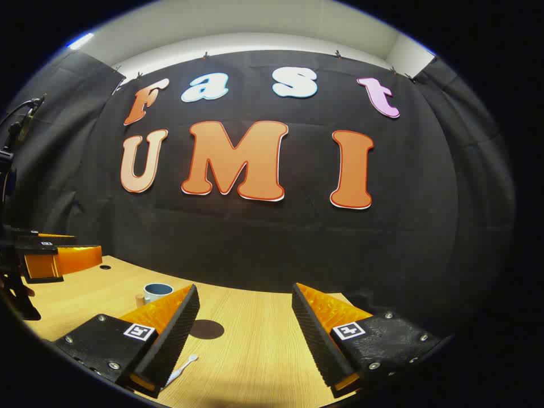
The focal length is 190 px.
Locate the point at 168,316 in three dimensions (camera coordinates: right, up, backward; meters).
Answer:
(-0.061, -0.079, -0.078)

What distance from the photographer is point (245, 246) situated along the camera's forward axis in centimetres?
57.7

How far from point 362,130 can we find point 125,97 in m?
1.20

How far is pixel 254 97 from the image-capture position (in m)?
0.56

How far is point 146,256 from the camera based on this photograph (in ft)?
1.99

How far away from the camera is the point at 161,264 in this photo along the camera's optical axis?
0.61 meters

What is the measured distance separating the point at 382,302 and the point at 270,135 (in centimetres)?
83.9

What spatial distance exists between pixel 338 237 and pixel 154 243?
0.68m

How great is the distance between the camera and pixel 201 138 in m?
0.56

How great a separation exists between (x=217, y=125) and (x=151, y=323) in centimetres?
64.1

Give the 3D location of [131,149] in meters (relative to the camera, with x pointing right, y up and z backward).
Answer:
(-0.616, 0.292, -0.604)

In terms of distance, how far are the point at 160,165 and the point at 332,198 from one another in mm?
623

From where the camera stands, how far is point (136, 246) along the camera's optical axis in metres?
0.61

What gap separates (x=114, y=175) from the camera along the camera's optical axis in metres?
0.61

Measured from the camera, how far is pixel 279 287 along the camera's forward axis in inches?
23.10

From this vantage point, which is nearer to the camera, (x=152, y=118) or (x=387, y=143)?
(x=387, y=143)

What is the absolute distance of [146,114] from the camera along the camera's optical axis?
597 millimetres

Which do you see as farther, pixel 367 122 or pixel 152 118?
pixel 152 118

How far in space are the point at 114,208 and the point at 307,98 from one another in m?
0.98

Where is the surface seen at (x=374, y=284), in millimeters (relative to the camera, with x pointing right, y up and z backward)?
(397, -327, -538)
